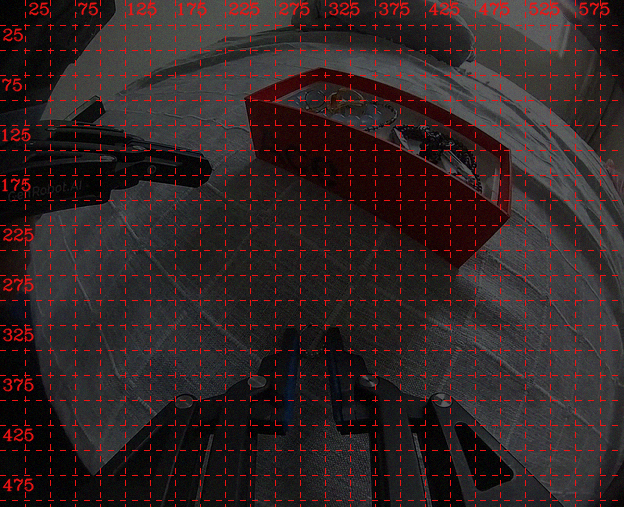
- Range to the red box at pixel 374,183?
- About 5.1 inches.
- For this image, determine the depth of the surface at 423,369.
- About 4.4 inches.
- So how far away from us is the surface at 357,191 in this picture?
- About 5.6 inches.
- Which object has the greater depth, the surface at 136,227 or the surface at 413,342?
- The surface at 136,227.
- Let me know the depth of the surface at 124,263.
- About 5.5 inches.
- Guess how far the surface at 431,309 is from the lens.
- About 4.9 inches.
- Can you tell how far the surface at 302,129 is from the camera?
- About 5.0 inches.
